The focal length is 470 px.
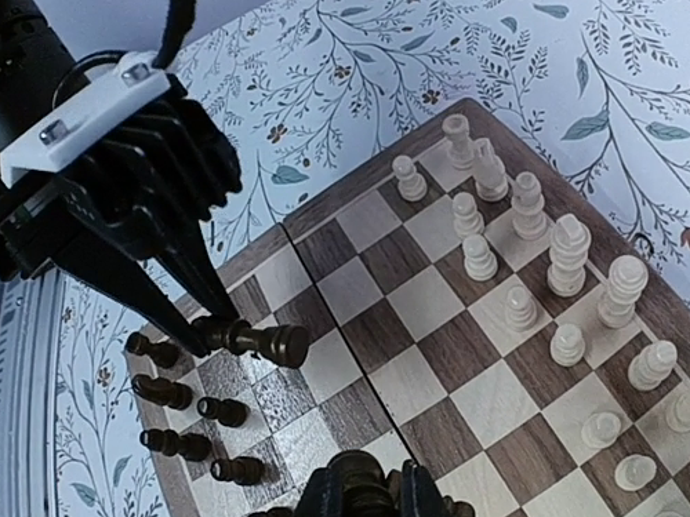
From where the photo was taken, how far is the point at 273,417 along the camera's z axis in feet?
0.767

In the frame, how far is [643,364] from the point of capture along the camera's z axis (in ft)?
0.507

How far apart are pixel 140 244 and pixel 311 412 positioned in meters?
0.159

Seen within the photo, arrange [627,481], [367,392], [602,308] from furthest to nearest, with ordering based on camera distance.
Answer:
1. [367,392]
2. [602,308]
3. [627,481]

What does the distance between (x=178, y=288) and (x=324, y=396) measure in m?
0.160

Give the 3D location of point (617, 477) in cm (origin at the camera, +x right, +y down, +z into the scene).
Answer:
(11.1, 9.2, 15.7)

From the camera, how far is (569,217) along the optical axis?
0.163 metres

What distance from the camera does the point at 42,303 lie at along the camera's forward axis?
0.405 m

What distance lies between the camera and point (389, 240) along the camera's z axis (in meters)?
0.253

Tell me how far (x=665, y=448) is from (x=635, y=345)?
4.9 centimetres

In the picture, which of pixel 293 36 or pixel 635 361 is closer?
pixel 635 361

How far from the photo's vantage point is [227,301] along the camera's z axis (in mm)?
194

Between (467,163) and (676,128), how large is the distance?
14.3 cm

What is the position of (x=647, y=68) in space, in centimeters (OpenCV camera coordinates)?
(21.0, -13.2, 26.2)

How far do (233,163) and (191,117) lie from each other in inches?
0.56

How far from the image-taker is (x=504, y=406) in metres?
0.193

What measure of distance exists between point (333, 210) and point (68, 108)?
0.615 feet

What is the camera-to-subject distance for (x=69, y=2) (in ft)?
1.577

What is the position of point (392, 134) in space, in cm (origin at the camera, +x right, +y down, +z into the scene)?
(3.3, -8.7, 32.0)

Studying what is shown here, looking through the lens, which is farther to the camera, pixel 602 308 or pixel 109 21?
pixel 109 21

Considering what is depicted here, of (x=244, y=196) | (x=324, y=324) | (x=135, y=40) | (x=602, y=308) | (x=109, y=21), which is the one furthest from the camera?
(x=135, y=40)

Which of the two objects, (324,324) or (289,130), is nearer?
(324,324)

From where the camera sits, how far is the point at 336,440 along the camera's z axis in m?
0.216
